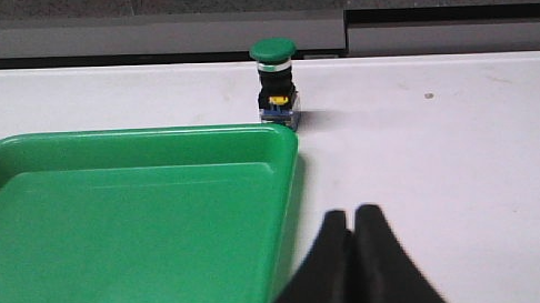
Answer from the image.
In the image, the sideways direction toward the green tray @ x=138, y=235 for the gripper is left.
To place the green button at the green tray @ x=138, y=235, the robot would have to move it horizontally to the left in the image.
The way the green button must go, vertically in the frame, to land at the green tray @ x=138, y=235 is down.
